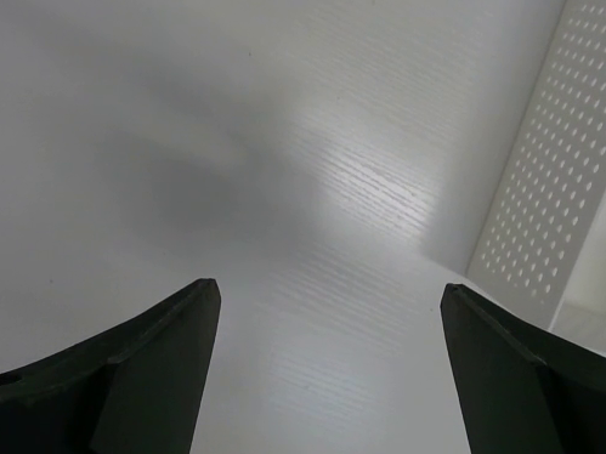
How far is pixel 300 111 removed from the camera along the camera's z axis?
293 millimetres

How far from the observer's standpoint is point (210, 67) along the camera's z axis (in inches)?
11.22

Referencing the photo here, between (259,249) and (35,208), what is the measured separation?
0.134 m

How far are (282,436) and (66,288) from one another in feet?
0.570

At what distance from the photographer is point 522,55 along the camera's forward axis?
29.7 centimetres

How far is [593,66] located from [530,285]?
0.124m

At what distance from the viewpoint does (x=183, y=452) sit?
11.9 cm

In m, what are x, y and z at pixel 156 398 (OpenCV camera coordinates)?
(-0.031, 0.036, 0.101)

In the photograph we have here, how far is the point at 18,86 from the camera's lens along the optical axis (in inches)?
11.03

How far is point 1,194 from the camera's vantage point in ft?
0.954

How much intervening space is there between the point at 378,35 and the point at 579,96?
12.1cm

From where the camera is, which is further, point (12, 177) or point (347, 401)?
point (347, 401)

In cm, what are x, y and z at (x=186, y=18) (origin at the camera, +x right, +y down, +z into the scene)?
(-6.7, -12.0, 27.9)

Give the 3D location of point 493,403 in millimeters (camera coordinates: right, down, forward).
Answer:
(41, 38, 100)

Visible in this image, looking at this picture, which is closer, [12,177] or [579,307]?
[12,177]

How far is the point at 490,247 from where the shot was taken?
30.0cm

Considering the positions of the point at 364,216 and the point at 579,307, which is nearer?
the point at 364,216

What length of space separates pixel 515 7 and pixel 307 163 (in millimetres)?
164

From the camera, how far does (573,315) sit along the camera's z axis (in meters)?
0.330

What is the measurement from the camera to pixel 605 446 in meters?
0.058

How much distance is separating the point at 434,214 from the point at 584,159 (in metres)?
0.100
